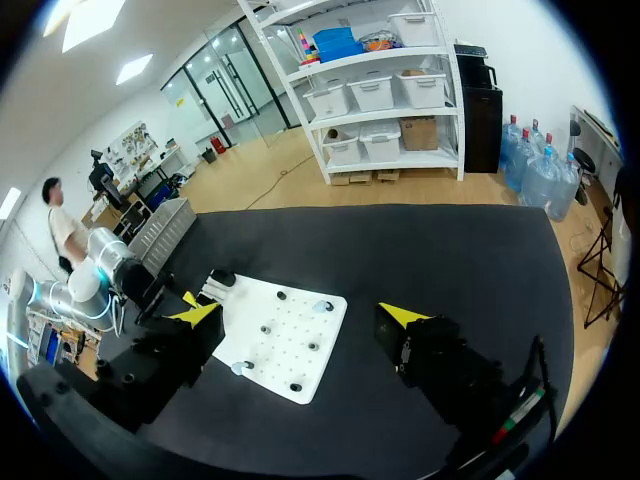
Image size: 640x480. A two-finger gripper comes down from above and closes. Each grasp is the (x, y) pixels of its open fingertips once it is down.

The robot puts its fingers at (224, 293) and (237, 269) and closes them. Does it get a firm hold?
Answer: Yes

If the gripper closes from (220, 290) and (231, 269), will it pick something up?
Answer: Yes

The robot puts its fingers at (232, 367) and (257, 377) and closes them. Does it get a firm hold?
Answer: Yes

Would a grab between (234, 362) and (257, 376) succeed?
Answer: Yes

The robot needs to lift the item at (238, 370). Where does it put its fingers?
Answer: [[237, 358], [255, 379]]

